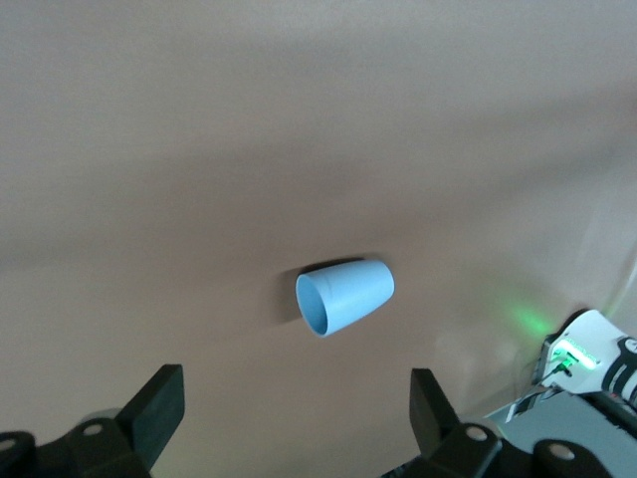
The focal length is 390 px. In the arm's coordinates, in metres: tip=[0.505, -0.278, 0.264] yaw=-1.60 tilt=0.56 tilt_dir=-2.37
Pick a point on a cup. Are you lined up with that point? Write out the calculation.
Cup: pixel (339, 294)
Spot straight below the gripper: (198, 197)
Gap right in the picture: about 0.129 m
Gap up in the picture: about -0.119 m
Picture right, in the arm's axes = (cos(yaw), sin(yaw)) = (cos(-1.60), sin(-1.60)) = (-0.029, -1.000)
Picture up, in the arm's axes = (-sin(yaw), cos(yaw)) = (1.000, -0.029)
Move = gap right * picture right + gap up * picture up = 0.129 * (-0.029, -1.000) + (-0.119) * (1.000, -0.029) = (-0.123, -0.126) m
Goal = tip + move = (0.505, -0.278) + (-0.123, -0.126) = (0.382, -0.404) m
Distance to move = sqrt((-0.123)^2 + (-0.126)^2) = 0.176 m
Lined up (within 0.02 m)? 0.176 >= 0.02, so no
